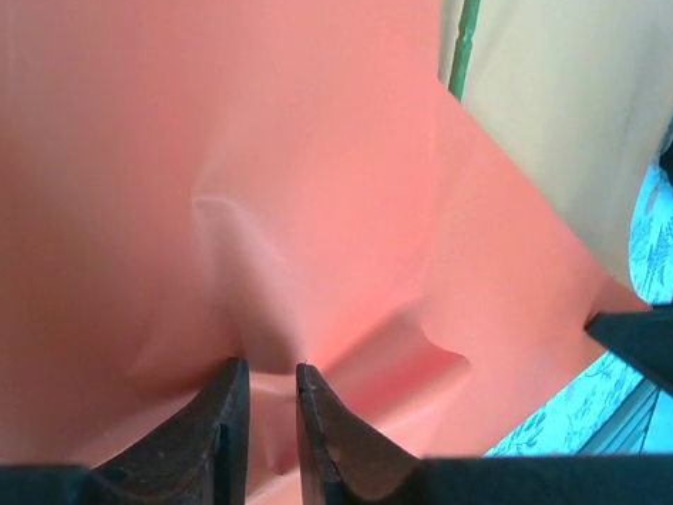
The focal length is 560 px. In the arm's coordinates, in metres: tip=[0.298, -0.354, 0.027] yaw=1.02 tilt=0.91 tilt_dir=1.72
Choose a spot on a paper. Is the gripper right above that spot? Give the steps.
Paper: pixel (101, 172)
Going straight down, the gripper lands at: (245, 359)
Offset right in the picture ≈ -0.038 m
Offset up in the picture ≈ 0.054 m
Picture right, in the arm's axes = (cos(yaw), sin(yaw)) = (cos(1.02), sin(1.02)) = (0.523, 0.852)
Picture up, in the arm's axes = (-sin(yaw), cos(yaw)) = (-0.852, 0.523)
Move = offset right · picture right + offset up · picture up = -0.038 · (0.523, 0.852) + 0.054 · (-0.852, 0.523) = (-0.066, -0.004) m
New position = tip + move = (0.298, -0.354) + (-0.066, -0.004) = (0.232, -0.358) m
Length of the move = √((-0.066)² + (-0.004)²) = 0.066 m
Lined up (within 0.02 m)? 0.066 ≥ 0.02, so no
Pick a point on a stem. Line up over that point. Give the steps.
Stem: pixel (468, 23)
Going straight down, the gripper lands at: (245, 359)
Offset right in the picture ≈ 0.094 m
Offset up in the picture ≈ 0.092 m
Picture right, in the arm's axes = (cos(yaw), sin(yaw)) = (cos(1.02), sin(1.02)) = (0.523, 0.852)
Picture up, in the arm's axes = (-sin(yaw), cos(yaw)) = (-0.852, 0.523)
Move = offset right · picture right + offset up · picture up = 0.094 · (0.523, 0.852) + 0.092 · (-0.852, 0.523) = (-0.029, 0.128) m
New position = tip + move = (0.298, -0.354) + (-0.029, 0.128) = (0.269, -0.226) m
Length of the move = √((-0.029)² + 0.128²) = 0.131 m
Lined up already (within 0.02 m)? 0.131 ≥ 0.02, so no
